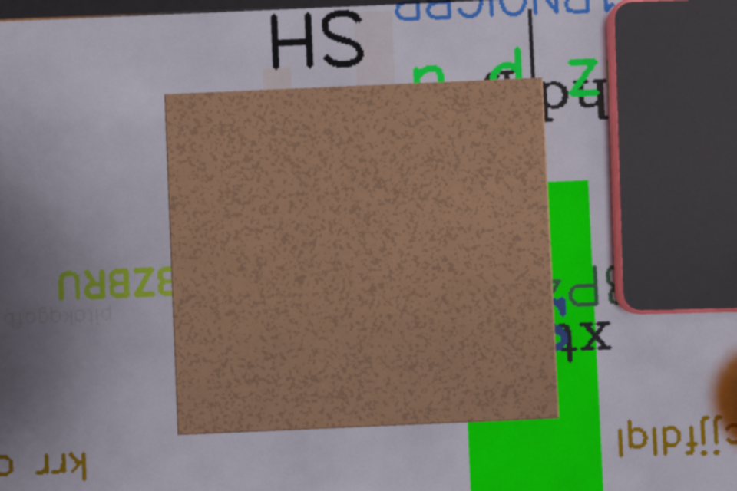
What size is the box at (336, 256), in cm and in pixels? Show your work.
Physical size ≈ 16.4 cm
Edge pixels: (171, 264), (549, 248)
Apparent size = √((549 - 171)² + (264 - 248)²) = 378 px
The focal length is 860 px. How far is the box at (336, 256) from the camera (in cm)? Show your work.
Depth = focal length · physical size / apparent size = 860 · 16.4 / 378 = 37.3 cm
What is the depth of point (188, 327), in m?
0.37
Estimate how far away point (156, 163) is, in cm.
42.5
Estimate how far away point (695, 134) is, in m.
0.42
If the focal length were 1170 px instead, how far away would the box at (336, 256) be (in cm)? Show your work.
Depth = focal length · physical size / apparent size = 1170 · 16.4 / 378 = 50.8 cm
